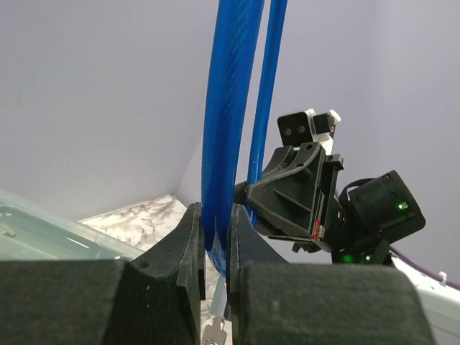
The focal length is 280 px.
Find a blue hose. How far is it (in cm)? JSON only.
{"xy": [238, 16], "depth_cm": 8.1}
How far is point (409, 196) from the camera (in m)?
0.318
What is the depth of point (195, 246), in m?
0.090
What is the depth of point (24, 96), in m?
0.473
